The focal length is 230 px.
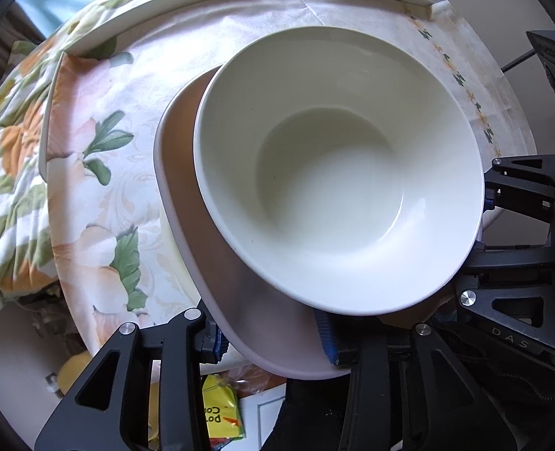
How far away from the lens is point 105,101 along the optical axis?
6.54 inches

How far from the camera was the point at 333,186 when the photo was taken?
124mm

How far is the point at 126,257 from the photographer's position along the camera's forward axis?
0.535ft

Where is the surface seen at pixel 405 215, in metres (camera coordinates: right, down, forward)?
(0.073, -0.005, 0.114)

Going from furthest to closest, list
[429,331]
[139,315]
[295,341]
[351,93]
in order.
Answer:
[139,315] > [351,93] > [295,341] > [429,331]

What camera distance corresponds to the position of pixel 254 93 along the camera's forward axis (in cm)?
10.1

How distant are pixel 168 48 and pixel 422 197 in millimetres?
289

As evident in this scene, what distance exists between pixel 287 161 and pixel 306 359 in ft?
0.336

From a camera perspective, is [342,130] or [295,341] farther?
[342,130]

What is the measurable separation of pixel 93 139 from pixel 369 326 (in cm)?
27.7

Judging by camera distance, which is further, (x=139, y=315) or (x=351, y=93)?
(x=139, y=315)

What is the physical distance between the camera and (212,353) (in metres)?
0.071

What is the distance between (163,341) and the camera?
0.071 m

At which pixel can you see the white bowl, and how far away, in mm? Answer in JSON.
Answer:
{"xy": [331, 182], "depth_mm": 124}

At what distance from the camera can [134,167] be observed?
16.9cm

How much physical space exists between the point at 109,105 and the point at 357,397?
298 mm

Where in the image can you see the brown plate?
(217, 270)

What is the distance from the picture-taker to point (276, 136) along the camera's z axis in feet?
0.402

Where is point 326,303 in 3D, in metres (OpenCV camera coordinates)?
(0.016, 0.026, 0.071)
